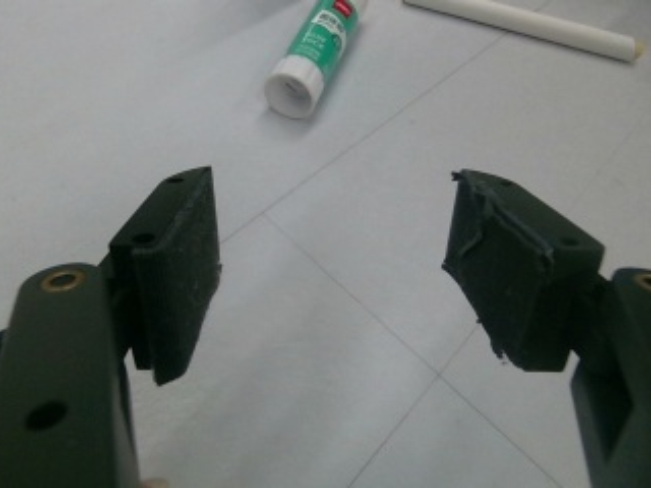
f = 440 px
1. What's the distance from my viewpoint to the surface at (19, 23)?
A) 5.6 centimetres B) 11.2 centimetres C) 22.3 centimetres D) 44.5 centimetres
C
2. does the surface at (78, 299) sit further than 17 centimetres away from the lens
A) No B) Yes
A
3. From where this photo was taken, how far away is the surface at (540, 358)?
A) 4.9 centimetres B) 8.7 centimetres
B
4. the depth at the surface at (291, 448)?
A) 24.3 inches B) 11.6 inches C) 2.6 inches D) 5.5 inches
D
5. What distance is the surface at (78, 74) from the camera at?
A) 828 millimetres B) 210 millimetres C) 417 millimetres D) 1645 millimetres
B
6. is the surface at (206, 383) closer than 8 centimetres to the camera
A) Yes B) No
B
